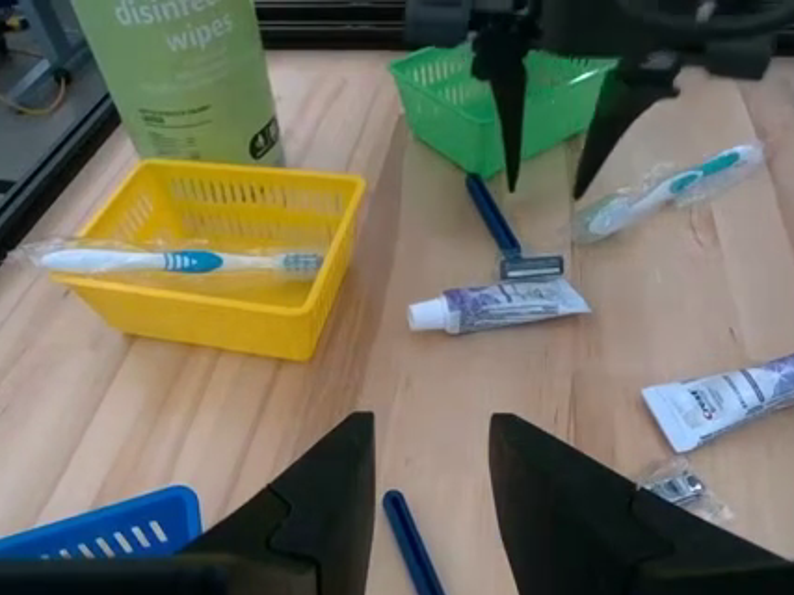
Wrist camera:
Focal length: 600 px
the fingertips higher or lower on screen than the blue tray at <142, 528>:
higher
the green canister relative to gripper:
13.3cm left; 9.8cm up; 29.8cm forward
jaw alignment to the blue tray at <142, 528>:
10.3cm left; 9.3cm down
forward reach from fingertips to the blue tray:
9.7cm
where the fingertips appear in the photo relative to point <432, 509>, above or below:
above
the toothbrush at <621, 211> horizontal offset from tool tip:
15.2cm right
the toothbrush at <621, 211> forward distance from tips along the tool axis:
31.5cm
